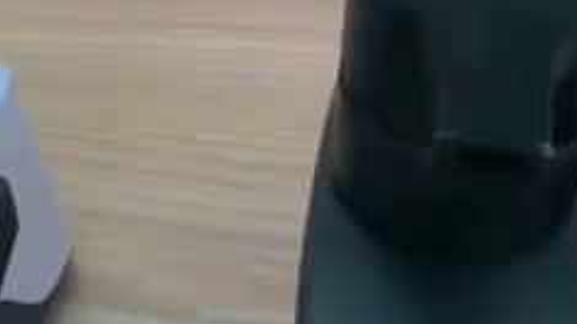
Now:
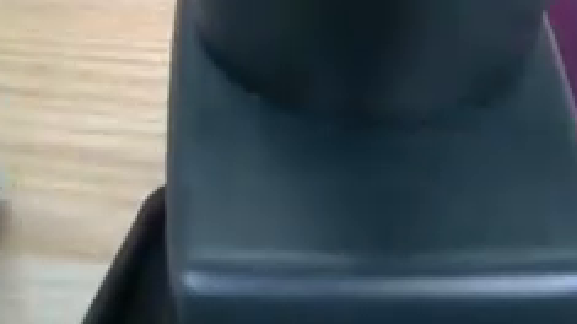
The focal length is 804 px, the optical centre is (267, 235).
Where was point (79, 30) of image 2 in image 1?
[137, 107]
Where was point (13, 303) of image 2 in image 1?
out of view
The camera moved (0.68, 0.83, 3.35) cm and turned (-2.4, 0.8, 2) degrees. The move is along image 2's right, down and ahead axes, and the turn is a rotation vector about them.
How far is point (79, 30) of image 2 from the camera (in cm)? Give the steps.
In image 1: (137, 107)
Lens distortion: small
Without the rotation = (137, 107) rotated by (2.4, -0.8, -2) degrees = (119, 77)
Disparity in y = 77 - 30 = 47 px
Pixels from centre = 77 - 235 = -158 px
Depth = (focal length * move down - pixels from centre * move ahead) / disparity = (804 * 0.83 - (-158) * 3.35) / 47 = (667.32 - (-529.3)) / 47 = 1196.62 / 47 = 25.5 cm
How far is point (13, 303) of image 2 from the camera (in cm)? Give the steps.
In image 1: out of view, so can't triangulate
Depth by eye ≈ 18.8 cm
